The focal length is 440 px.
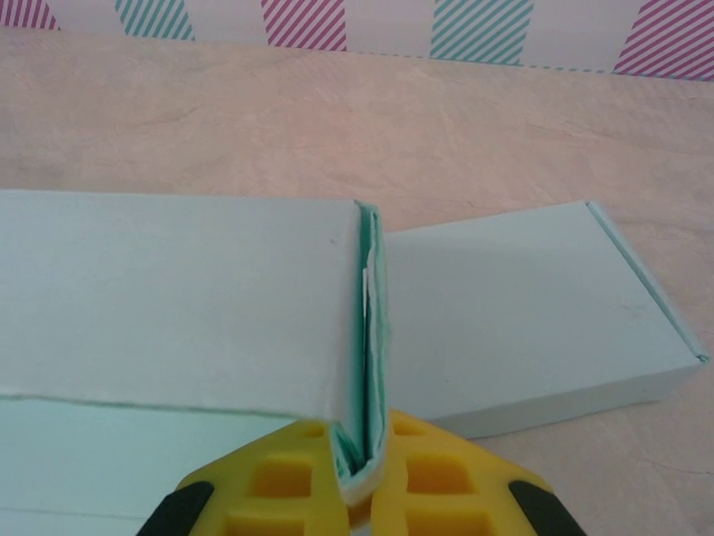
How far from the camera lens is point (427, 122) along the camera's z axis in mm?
365

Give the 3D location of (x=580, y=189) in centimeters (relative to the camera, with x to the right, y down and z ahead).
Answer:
(16.3, -5.7, 31.0)

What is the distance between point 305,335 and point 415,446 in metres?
0.026

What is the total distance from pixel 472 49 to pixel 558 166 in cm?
17.8

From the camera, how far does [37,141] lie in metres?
0.372

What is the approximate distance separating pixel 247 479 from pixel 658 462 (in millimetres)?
217

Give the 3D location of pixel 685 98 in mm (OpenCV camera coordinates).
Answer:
(285, -146, 371)

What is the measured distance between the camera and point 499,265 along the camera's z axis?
0.220 m

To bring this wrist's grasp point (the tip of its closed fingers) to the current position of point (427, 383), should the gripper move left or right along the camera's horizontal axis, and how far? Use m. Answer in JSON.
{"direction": "right", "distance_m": 0.031}

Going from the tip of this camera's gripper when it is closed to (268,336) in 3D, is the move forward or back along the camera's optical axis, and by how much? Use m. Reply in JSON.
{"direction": "back", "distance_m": 0.019}

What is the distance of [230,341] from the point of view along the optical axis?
2.91 inches

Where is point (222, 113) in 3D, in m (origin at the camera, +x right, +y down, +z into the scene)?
(-0.114, -0.138, 0.385)

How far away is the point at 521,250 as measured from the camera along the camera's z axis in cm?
22.5

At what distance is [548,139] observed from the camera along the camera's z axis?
0.345 m

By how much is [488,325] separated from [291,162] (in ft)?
0.685

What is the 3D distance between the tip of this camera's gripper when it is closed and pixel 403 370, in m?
0.100

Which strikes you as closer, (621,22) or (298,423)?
(298,423)

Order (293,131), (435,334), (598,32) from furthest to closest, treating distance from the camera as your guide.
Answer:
(598,32), (293,131), (435,334)

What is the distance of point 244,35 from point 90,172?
0.236 metres

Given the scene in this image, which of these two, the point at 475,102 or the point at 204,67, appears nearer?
the point at 475,102

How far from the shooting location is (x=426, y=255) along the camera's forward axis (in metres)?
0.226

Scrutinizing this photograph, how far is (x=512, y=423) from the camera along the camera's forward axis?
0.200 metres

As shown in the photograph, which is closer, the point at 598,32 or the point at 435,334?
the point at 435,334

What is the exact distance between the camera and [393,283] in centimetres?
21.7

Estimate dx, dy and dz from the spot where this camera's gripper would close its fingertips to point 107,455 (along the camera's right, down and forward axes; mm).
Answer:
(-80, 25, 47)

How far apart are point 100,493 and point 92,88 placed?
407mm

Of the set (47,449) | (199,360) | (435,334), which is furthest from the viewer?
(435,334)
